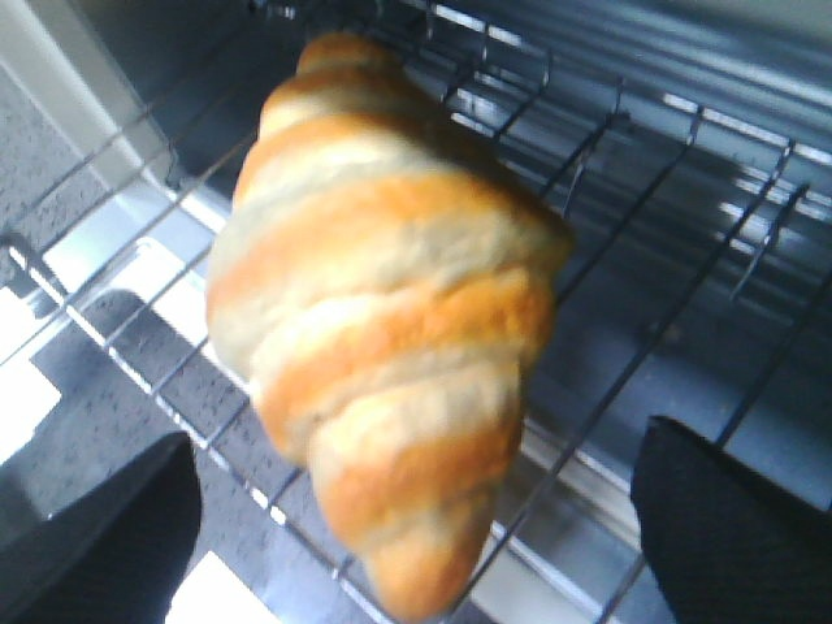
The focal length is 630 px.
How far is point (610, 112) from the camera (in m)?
0.23
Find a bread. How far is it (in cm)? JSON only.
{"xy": [385, 263], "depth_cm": 12.5}
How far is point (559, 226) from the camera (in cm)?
13.9
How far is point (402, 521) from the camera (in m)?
0.12
